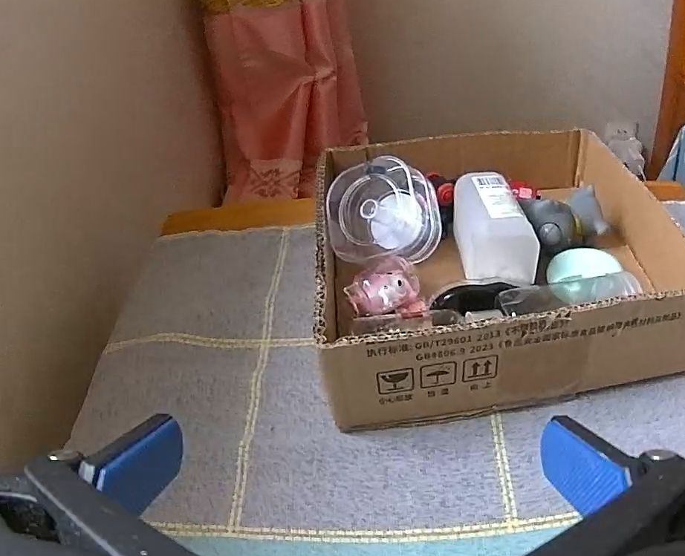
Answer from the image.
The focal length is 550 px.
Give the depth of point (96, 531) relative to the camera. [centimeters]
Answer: About 6.8 centimeters.
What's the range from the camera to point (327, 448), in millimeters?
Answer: About 319 millimeters.
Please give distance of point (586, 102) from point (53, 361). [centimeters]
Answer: About 116.8 centimeters.
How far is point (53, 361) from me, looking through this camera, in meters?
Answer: About 0.425 meters.
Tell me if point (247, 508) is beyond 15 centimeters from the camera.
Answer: Yes.
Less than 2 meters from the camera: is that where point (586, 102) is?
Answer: Yes.
